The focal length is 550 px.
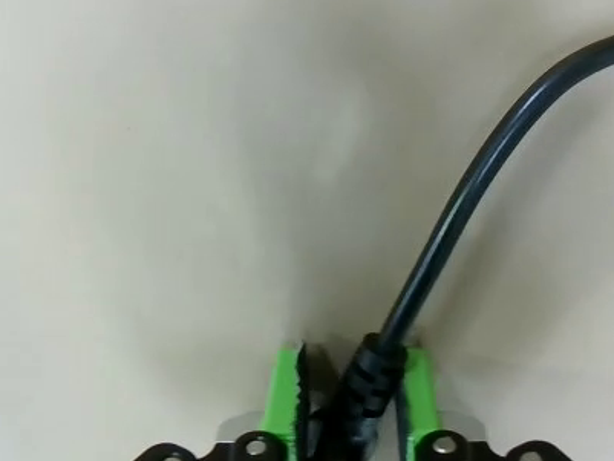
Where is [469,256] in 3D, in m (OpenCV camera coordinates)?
(0.043, 0.007, 0.142)

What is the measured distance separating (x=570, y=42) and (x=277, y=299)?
104 millimetres

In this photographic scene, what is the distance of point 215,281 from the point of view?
0.158 metres

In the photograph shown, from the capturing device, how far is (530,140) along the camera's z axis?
13.0 centimetres

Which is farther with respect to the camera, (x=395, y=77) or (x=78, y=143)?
(x=78, y=143)

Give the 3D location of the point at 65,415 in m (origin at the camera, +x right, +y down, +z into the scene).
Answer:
(-0.091, 0.069, 0.187)

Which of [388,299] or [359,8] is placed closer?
[359,8]

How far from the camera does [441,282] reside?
146mm

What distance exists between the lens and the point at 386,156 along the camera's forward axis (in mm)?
138

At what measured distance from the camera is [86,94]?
14.8cm

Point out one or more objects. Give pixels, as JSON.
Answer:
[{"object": "cable", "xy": [461, 204]}]

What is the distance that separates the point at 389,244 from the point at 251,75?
57 mm

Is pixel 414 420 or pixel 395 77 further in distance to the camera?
pixel 395 77

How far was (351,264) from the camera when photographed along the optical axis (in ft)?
0.488

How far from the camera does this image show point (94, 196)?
0.515 feet

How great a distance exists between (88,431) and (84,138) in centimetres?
10.8

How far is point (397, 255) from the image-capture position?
14.6 centimetres

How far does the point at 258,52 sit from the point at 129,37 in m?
0.037
